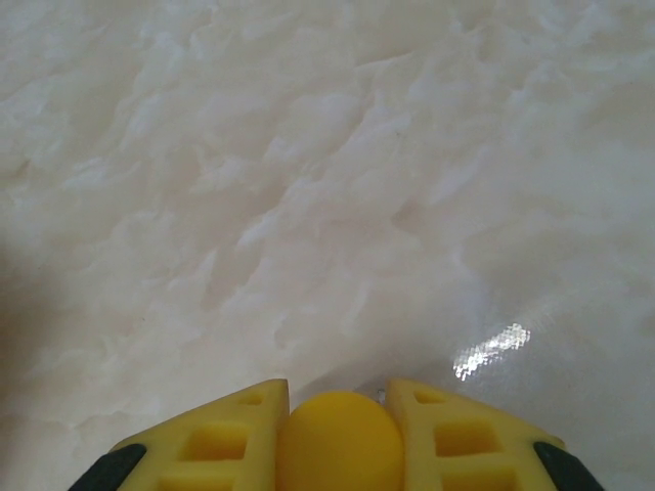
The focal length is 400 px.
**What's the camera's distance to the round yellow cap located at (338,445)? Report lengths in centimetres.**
7.2 centimetres

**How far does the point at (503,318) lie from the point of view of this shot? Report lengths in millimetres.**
119 millimetres

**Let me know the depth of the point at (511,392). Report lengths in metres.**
0.112 metres

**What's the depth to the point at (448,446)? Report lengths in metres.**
0.071 metres

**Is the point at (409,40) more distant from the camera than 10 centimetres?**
Yes

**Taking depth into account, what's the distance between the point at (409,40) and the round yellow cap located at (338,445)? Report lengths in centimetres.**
15.2 centimetres

